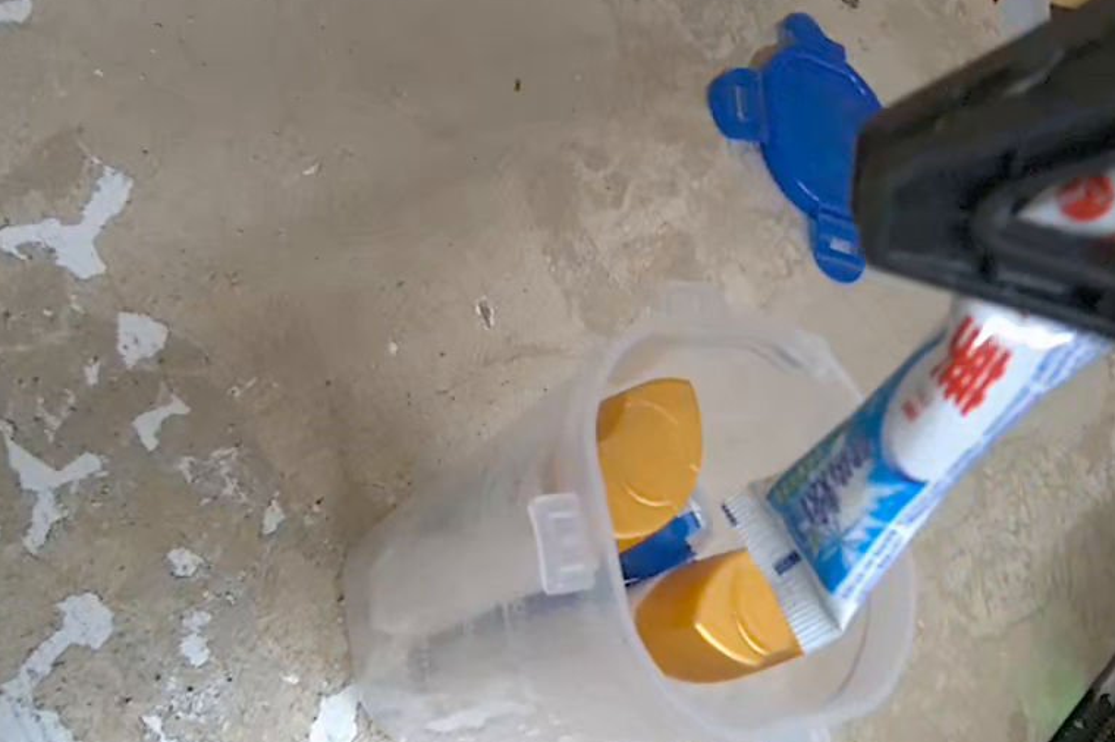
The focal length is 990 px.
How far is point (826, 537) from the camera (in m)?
0.16
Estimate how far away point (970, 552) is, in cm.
43.4
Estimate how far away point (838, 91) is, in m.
0.46
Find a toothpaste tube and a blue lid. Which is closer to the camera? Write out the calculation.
Toothpaste tube: pixel (829, 524), depth ≈ 15.5 cm
Blue lid: pixel (800, 101), depth ≈ 44.7 cm
Depths: 15.5 < 44.7
Closer to the camera: toothpaste tube
